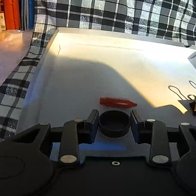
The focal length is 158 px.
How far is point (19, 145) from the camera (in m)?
0.06
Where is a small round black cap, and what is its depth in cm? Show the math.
Position in the image: (114, 126)
Edges: (113, 109), (115, 138)
Span in the image = sqrt((115 - 113)^2 + (138 - 109)^2) = 29 px
Actual span: about 3.0 cm
Depth = focal length * actual span / span in the image = 158 * 3.0 / 29 = 16.3 cm
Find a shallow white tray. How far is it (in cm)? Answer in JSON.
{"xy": [116, 61], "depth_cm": 26.1}
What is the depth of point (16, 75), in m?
0.20
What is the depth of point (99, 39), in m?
0.28
